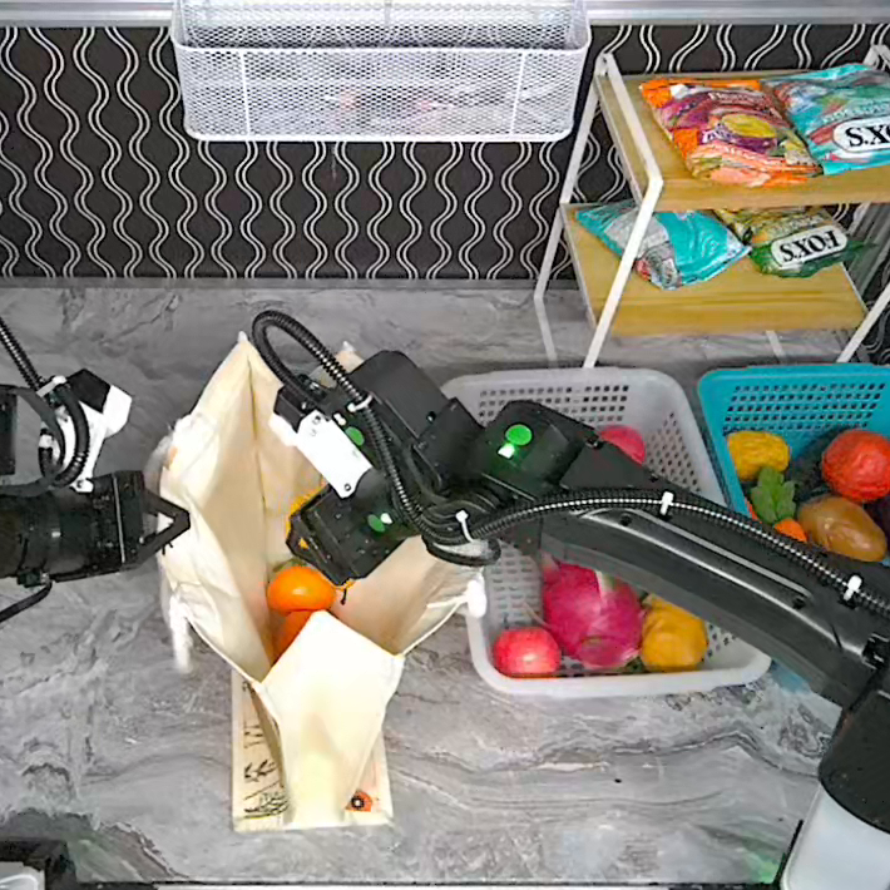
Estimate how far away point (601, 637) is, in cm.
84.5
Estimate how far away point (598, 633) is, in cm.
84.8
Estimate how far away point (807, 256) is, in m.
1.01
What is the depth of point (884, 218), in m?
1.15
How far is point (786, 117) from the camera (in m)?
0.88
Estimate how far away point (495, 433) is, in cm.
56.4
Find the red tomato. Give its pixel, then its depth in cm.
(861, 464), 95.6 cm
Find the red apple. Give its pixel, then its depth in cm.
(520, 651), 85.5 cm
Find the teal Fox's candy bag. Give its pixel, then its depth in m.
(849, 118), 0.842 m
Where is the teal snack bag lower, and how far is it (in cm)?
(681, 247), 100.7 cm
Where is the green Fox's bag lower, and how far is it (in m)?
(795, 240), 1.009 m
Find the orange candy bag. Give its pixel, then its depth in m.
(741, 133), 0.831 m
